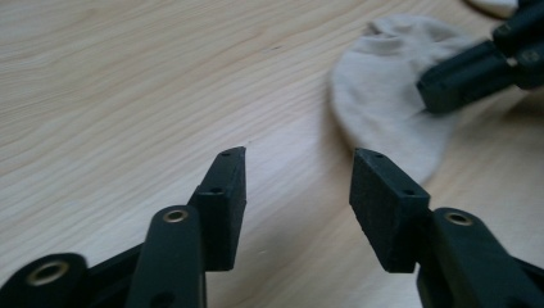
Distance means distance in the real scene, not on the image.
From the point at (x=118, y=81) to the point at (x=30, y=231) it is 0.097 m.
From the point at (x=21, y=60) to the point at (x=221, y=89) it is 0.131 m.
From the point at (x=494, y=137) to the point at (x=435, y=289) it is 0.159 m.
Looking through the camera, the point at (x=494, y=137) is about 0.175 m away.
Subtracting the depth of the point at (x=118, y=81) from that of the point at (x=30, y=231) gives -0.053 m.
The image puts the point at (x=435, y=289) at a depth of 0.063 m.
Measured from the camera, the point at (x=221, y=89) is 0.179 m away.
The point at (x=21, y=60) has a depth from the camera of 0.179 m.
